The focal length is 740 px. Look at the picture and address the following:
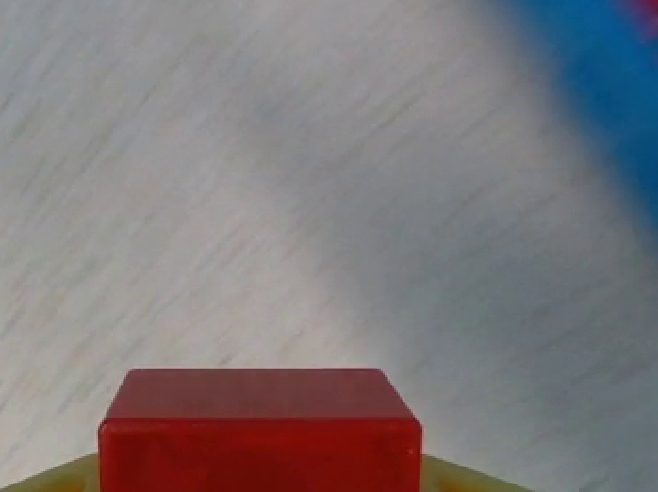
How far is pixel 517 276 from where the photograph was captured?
265mm

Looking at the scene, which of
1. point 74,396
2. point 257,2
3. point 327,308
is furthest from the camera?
point 257,2

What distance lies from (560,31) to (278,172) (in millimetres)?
101

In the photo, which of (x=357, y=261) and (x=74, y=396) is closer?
(x=74, y=396)

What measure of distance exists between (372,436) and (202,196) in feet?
0.612

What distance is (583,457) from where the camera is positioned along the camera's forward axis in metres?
0.255

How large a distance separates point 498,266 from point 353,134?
0.225 ft

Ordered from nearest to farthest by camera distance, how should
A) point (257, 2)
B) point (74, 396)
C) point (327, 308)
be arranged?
1. point (74, 396)
2. point (327, 308)
3. point (257, 2)

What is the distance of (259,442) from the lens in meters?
0.073

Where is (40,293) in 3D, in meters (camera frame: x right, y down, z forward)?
(-0.094, 0.016, 0.234)

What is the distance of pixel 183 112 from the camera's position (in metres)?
0.257

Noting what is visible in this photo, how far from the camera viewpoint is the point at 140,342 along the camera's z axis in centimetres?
23.6

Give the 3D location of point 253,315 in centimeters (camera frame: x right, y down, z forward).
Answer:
(-2.5, 2.3, 24.5)

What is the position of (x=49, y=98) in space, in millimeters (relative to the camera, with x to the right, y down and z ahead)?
(-98, -52, 249)

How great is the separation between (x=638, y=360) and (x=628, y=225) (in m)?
0.048

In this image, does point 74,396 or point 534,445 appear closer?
point 74,396

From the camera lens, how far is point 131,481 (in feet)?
0.232

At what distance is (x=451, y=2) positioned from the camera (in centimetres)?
28.7

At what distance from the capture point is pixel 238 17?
0.884 ft

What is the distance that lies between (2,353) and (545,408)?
0.587 ft

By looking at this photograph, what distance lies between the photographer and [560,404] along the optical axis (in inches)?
10.14

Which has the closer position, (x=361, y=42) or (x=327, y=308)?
(x=327, y=308)
